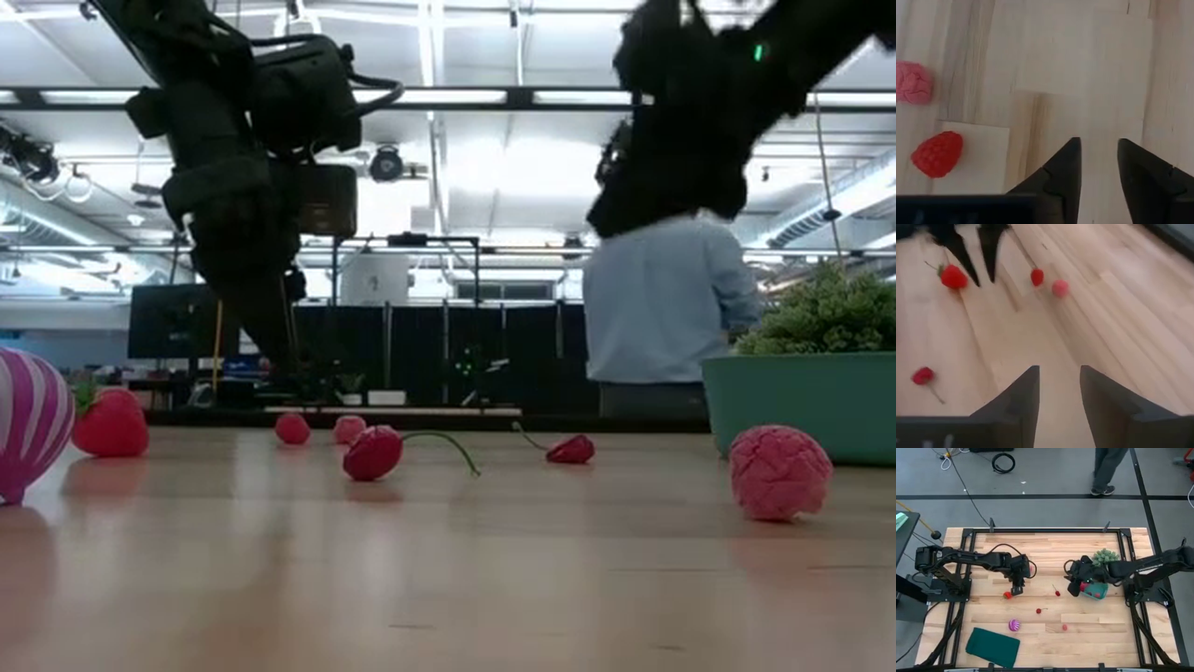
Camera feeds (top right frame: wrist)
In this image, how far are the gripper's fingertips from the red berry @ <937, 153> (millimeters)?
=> 90
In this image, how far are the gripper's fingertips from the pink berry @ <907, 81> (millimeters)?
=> 111
